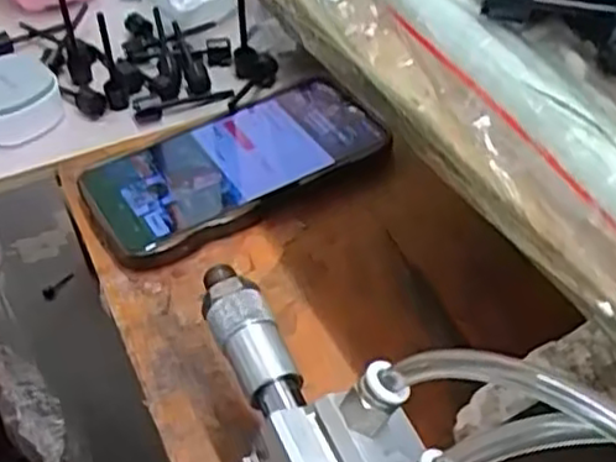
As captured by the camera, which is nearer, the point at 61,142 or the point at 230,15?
the point at 61,142

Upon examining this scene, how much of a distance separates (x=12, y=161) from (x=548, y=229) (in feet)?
1.12

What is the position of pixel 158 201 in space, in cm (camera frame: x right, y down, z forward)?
(-7.9, -1.5, 42.5)

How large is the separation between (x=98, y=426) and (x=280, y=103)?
2.944 feet

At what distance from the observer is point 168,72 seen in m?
0.51

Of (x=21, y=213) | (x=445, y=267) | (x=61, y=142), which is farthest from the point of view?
(x=21, y=213)

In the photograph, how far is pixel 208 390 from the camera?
36.2cm

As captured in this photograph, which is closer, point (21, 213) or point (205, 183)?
point (205, 183)

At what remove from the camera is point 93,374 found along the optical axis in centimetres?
128.3

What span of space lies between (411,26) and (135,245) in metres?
0.19

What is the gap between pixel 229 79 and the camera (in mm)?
515

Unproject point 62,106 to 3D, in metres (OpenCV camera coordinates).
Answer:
(-0.151, -0.076, 0.492)

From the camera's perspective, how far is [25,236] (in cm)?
139.8

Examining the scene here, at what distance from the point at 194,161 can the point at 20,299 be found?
38.03 inches

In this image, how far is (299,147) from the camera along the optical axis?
0.46m

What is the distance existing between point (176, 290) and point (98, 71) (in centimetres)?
20.9

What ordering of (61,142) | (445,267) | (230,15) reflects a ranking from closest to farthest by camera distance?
(445,267), (61,142), (230,15)

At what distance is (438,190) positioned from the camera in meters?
0.43

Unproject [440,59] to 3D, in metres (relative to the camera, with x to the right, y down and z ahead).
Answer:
(0.045, -0.058, 0.283)

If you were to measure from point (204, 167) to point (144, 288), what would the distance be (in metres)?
0.08

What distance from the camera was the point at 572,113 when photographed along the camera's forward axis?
0.25 metres

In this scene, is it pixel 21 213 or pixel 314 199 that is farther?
pixel 21 213

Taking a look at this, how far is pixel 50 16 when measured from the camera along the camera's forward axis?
0.57m
